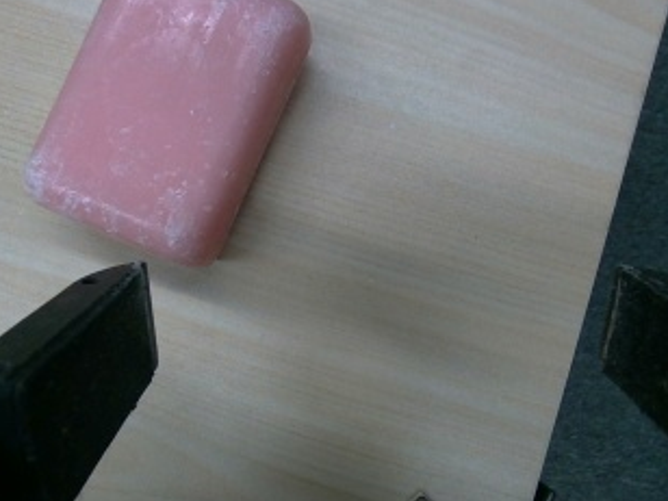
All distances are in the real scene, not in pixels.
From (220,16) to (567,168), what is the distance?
11.3 centimetres

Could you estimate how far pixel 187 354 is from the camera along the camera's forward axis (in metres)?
0.148

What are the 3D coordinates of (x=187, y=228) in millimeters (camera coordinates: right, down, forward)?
(-37, -6, 120)

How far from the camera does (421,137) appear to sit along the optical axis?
5.87 inches

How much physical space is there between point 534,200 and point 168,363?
0.126 metres

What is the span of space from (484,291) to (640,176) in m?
0.881

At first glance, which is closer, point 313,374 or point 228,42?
point 228,42

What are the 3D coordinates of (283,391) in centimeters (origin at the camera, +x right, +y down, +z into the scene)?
(-1.6, 4.4, 14.8)

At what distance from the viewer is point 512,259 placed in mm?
148

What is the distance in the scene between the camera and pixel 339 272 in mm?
148

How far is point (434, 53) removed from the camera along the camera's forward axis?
0.150 m

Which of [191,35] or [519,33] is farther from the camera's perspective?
[519,33]

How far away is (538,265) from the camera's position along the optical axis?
14.8 cm

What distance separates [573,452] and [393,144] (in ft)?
2.851

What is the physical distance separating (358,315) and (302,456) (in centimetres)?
4.7

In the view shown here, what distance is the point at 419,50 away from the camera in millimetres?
150

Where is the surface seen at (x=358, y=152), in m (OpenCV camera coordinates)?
(0.008, -0.031, 0.149)

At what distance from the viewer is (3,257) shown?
0.149 meters

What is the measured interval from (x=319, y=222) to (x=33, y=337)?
9.4 cm

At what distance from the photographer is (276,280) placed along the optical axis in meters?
0.148

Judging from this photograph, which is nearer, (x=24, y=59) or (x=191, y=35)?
(x=191, y=35)
